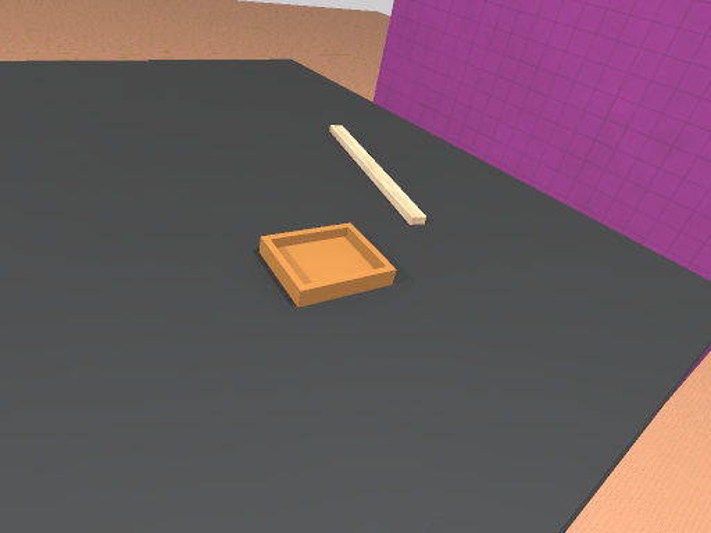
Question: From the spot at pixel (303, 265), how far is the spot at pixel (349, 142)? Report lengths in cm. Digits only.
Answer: 22.9

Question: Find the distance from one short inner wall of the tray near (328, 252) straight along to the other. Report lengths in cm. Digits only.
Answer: 6.1

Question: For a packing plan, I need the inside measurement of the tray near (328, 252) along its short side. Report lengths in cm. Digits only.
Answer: 5.0

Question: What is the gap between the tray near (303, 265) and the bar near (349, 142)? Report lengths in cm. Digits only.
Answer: 6.3

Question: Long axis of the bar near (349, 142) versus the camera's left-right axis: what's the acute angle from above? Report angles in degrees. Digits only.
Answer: 67

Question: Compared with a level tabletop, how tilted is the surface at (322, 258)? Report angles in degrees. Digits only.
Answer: 0

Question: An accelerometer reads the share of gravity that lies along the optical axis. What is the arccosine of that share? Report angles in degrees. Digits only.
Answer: 55

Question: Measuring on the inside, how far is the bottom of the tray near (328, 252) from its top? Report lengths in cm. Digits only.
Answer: 0.8

